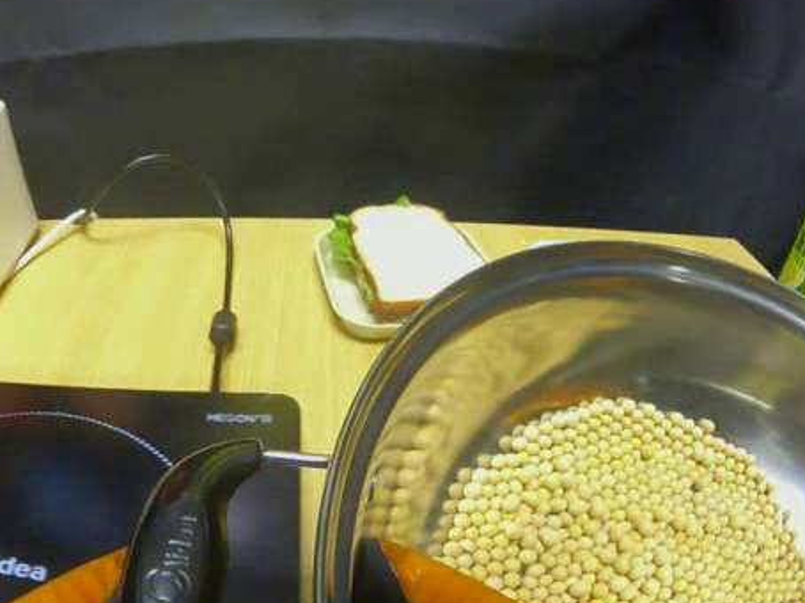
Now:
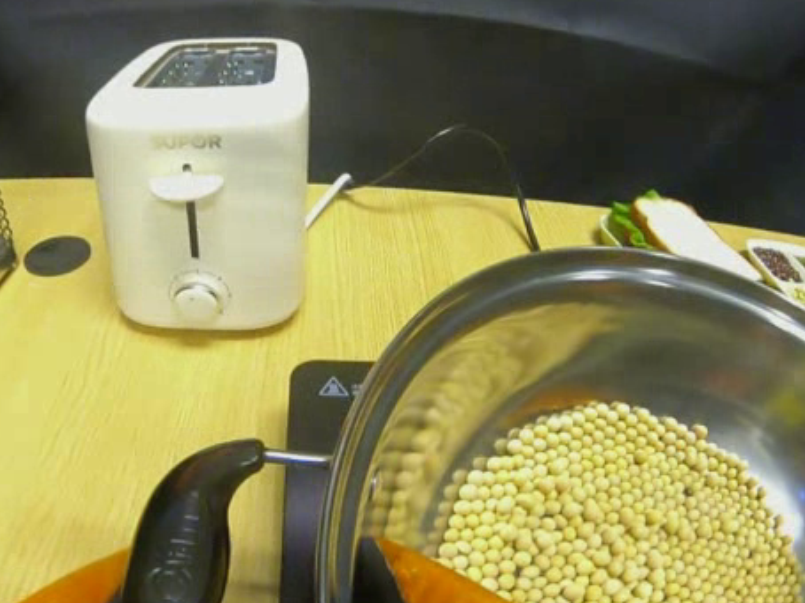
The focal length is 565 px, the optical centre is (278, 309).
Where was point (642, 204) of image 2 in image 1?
[371, 214]
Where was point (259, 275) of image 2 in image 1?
out of view
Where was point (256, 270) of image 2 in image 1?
out of view
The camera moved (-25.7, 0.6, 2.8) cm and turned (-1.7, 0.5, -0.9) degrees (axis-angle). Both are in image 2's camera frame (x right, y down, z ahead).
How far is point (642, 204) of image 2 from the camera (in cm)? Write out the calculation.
Same point in image 1: (371, 214)
Lens distortion: too large to triangulate
Estimated depth ≈ 43.2 cm
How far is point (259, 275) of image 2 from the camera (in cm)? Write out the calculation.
Same point in image 1: out of view, so can't triangulate
Estimated depth ≈ 31.5 cm
